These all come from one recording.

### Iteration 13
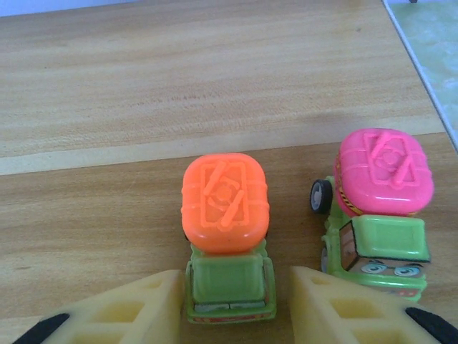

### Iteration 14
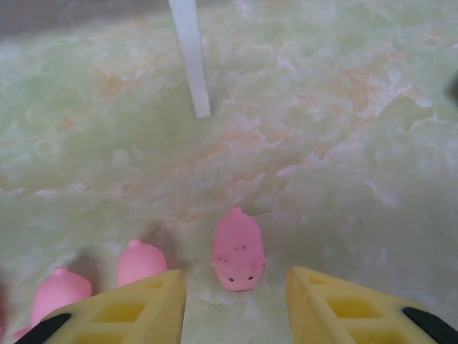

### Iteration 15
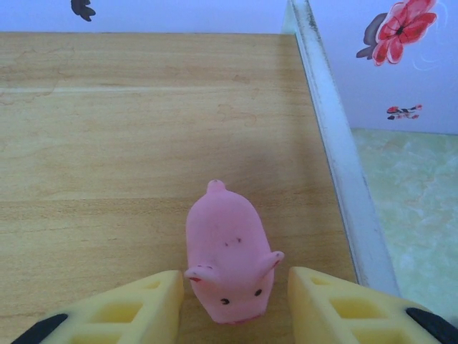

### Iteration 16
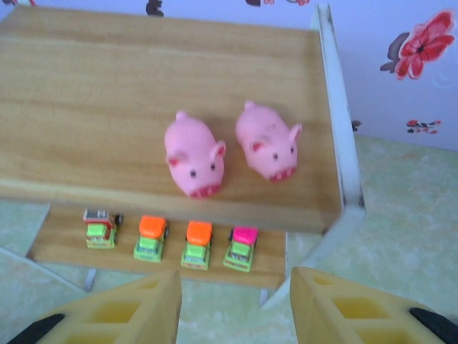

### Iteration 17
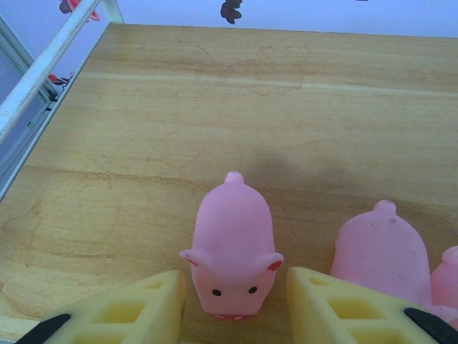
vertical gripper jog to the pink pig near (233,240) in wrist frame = Up 1.4 cm.
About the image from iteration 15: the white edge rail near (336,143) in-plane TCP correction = Right 4.3 cm, up 3.3 cm.
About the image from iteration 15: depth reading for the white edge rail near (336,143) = 11.9 cm.
